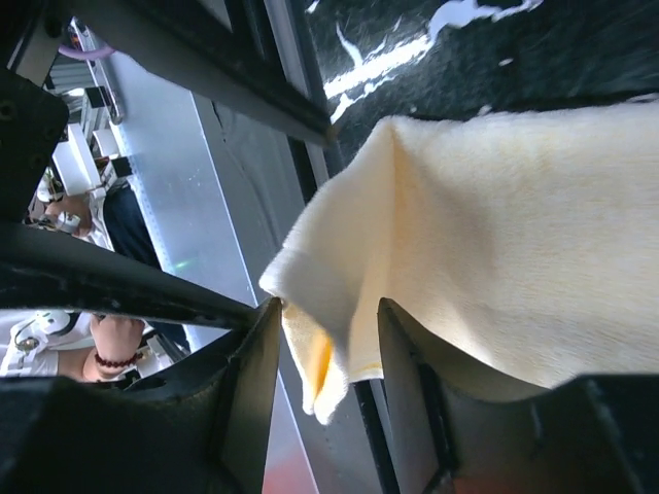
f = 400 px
Range to point (601,82)?
=> It's 9.9 centimeters away.
Is it the case that point (551,85) lies farther from the camera than point (140,227)?
=> No
Tell me the distance between the camera and point (185,427).
=> 5.2 centimeters from the camera.
Is point (111,136) or point (419,182) the nearer one?
=> Looks like point (419,182).
Tell me the distance from the viewpoint to point (37,232).
=> Estimated at 10.7 centimeters.
Distance, point (601,82) to point (551,85)?
=> 1.3 centimeters
